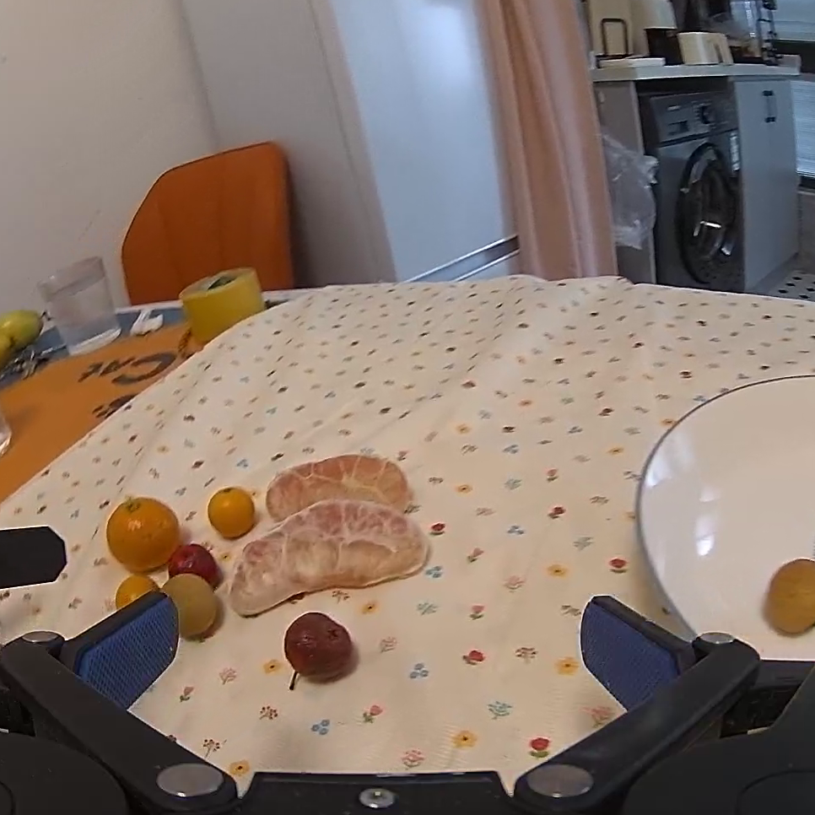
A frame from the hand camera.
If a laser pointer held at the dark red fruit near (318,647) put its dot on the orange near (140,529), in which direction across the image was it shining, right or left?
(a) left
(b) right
(a)
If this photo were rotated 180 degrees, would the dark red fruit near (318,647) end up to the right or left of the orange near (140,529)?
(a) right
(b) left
(b)
